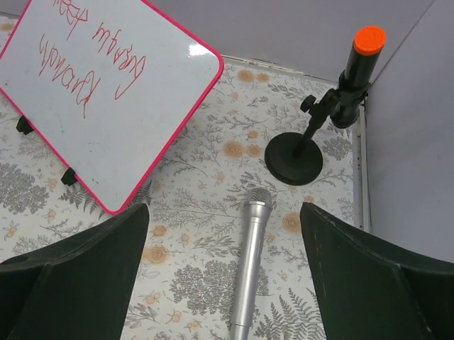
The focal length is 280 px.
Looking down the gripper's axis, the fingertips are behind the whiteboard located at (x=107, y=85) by 31.5 cm.
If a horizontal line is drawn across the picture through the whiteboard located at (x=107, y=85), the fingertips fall below it.
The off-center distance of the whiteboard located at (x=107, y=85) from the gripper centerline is 19.4 cm to the left.
